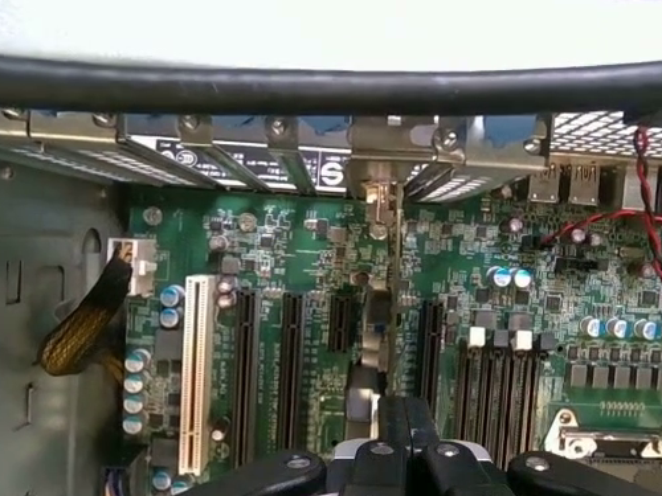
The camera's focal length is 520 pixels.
### Estimate depth: pixel (486, 113). Report lengths in centimetres. Format: JSON
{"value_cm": 8.4}

### Depth of pixel (252, 210) from the viewer? Report lengths in centimetres. Format: JSON
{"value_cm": 23.7}

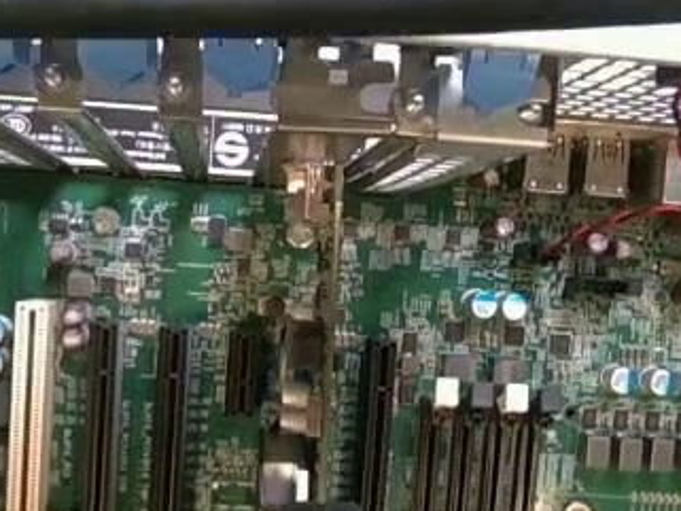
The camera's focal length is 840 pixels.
### Estimate depth: pixel (204, 257). Report lengths in centimetres. Format: JSON
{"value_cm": 25.1}

### Depth of pixel (457, 51) from the viewer? Report lengths in centimetres. Format: JSON
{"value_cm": 14.2}

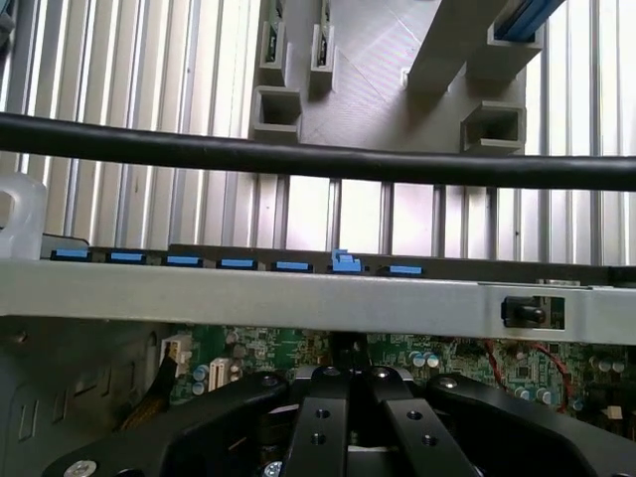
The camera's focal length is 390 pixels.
### Estimate depth: pixel (576, 276). Report lengths in centimetres. Format: JSON
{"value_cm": 27.0}

### Depth of pixel (320, 325) from the viewer? Report lengths in centimetres. Format: JSON
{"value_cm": 11.7}

